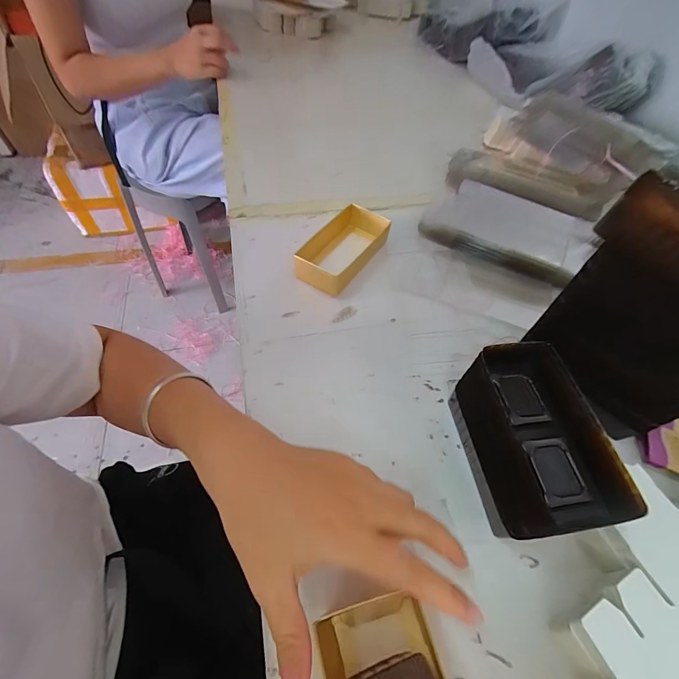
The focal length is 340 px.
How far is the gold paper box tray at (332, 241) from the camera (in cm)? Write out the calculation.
Opposite edges: (374, 212), (308, 284)
Real span ≈ 11.0 cm
Span in pixels = √((374 − 308)² + (284 − 212)²) = 98 px
Distance from the camera = focal length × real span / span in pixels = 340 × 11.0 / 98 = 38.2 cm
